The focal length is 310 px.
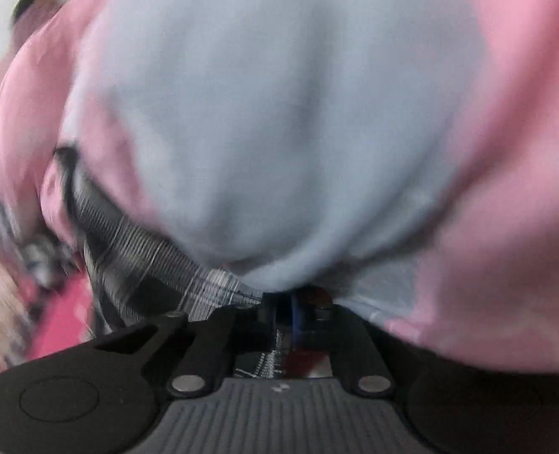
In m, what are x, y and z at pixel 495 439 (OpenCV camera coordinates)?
(0.037, 0.036, 0.035)

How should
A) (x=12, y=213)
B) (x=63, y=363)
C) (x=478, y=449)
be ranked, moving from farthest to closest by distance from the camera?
(x=12, y=213) → (x=63, y=363) → (x=478, y=449)

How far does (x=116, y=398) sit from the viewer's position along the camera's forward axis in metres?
0.048

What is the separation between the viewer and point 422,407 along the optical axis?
0.152 ft

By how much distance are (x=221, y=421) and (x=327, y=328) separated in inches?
2.03

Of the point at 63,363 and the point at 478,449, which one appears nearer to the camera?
the point at 478,449

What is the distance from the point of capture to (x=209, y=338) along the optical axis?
77mm

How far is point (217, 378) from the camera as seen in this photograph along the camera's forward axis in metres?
0.060

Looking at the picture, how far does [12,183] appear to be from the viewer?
31.4 cm

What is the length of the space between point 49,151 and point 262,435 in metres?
0.410

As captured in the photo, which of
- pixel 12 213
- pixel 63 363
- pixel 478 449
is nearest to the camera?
pixel 478 449

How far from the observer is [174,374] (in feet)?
0.199

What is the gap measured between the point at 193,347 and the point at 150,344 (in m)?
0.011

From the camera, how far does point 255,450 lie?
0.040 metres

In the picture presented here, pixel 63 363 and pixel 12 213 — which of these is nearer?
pixel 63 363

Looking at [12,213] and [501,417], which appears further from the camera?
[12,213]

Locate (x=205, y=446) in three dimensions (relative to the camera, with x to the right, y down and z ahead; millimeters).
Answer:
(-12, 35, 40)

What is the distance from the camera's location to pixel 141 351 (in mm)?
66

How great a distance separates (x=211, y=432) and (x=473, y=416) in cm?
4.7

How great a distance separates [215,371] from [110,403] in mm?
24

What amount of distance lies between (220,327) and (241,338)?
0.035 feet

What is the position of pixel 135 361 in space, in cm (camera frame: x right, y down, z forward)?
(-3.2, 3.0, 6.0)

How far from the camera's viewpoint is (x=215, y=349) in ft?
0.232
